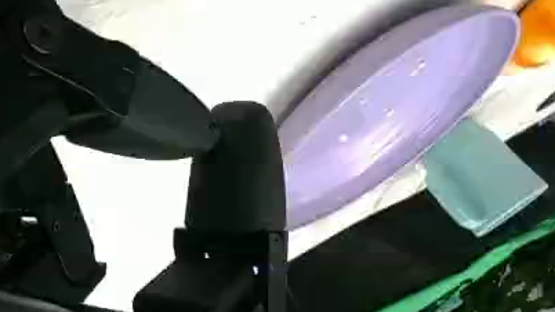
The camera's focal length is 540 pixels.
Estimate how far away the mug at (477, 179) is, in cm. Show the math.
True span: about 8.4 cm
Edges: (446, 211), (508, 149)
Apparent span = sqrt((508 - 446)^2 + (211 - 149)^2) = 88 px
Depth = focal length * true span / apparent span = 540 * 8.4 / 88 = 51.5 cm
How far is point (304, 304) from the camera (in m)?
0.918
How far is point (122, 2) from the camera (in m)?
0.169
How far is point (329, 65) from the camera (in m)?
0.277
